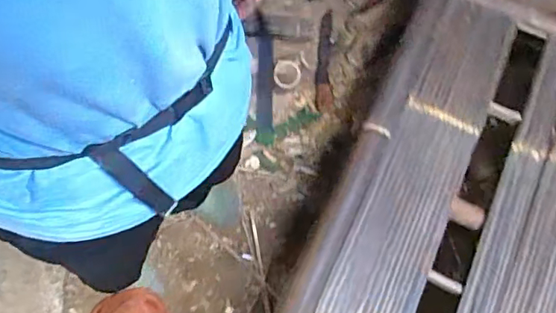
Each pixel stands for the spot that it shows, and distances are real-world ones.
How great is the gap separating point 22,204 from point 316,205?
97.1 cm

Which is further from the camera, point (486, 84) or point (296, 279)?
point (486, 84)

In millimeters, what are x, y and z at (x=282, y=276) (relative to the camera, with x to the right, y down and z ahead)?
(12, 302, 1350)

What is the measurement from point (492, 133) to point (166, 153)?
0.811m

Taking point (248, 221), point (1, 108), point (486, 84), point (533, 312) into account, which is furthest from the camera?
point (248, 221)

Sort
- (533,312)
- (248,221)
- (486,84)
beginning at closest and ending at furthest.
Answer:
(533,312), (486,84), (248,221)

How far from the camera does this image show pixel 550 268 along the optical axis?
1.044m

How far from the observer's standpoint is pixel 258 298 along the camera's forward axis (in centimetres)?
133.1

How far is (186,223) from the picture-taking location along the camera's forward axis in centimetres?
136.0

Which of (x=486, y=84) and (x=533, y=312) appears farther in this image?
(x=486, y=84)

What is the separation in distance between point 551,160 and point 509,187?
0.380ft

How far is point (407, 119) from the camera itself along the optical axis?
1.120 metres

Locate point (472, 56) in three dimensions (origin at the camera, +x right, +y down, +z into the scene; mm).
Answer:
(450, -233, 1187)

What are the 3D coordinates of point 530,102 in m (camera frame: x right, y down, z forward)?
(0.560, -0.121, 1.142)

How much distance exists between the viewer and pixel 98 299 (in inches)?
50.77

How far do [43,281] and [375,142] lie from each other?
0.848 metres

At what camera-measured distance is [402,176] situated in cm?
109.1

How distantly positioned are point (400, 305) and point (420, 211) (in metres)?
0.192

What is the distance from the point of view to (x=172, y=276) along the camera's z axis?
1322 millimetres

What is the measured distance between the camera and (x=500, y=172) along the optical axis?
3.575 ft

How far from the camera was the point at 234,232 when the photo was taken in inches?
54.10

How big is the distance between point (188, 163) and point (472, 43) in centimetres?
88.2
